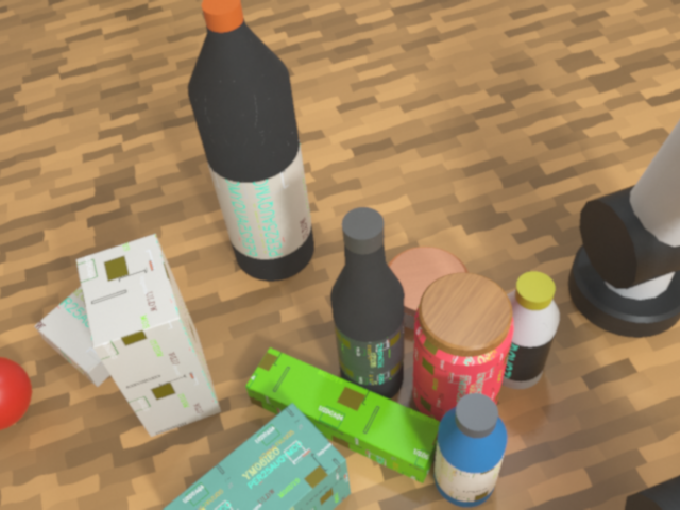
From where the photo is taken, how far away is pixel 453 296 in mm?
592

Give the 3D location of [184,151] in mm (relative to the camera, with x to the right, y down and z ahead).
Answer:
(-192, -128, 918)

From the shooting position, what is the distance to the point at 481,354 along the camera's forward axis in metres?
0.57

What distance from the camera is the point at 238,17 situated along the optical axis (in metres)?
0.57

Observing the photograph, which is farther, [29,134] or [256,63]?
[29,134]

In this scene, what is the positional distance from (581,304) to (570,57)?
1.274 feet

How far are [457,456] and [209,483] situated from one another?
193 mm

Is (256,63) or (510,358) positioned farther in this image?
(510,358)

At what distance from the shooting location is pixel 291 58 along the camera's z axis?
101.0 cm

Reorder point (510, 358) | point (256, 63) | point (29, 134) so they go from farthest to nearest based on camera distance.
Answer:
point (29, 134) > point (510, 358) > point (256, 63)

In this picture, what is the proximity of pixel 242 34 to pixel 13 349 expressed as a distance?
1.365 ft

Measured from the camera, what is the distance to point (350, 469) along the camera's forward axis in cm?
66.5

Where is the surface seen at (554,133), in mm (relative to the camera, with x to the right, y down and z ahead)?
(251, -143, 894)

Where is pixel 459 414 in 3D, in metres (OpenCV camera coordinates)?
(0.086, 0.116, 0.548)

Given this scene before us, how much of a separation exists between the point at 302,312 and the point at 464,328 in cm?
23.4

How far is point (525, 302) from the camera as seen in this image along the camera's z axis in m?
0.61

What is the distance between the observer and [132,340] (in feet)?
1.87

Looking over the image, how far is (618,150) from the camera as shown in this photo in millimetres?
872

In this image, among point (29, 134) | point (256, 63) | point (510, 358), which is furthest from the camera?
point (29, 134)

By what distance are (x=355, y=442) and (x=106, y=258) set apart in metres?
0.27

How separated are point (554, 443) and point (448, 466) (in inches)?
5.19

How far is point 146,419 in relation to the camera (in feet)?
2.18
